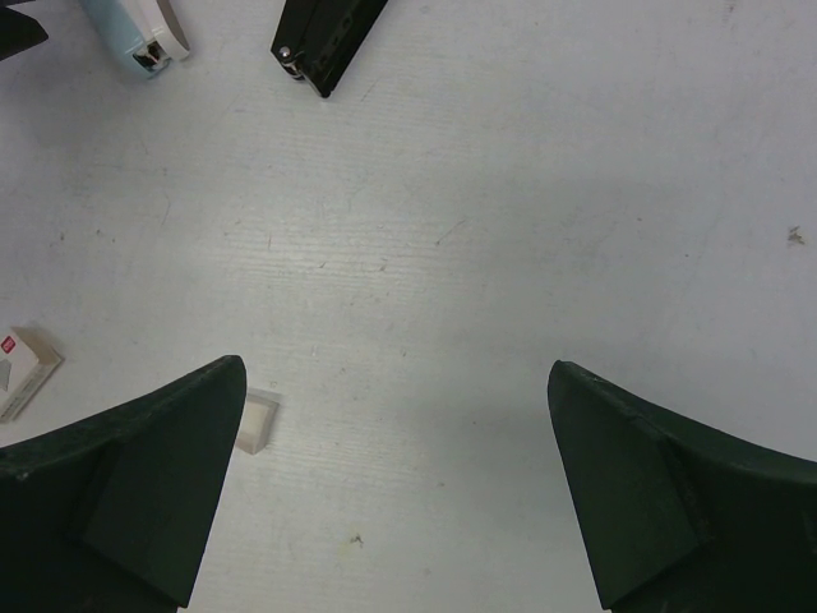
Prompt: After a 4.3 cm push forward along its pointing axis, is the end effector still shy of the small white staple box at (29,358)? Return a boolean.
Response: true

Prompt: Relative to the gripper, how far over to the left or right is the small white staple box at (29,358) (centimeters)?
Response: left by 21.9 cm

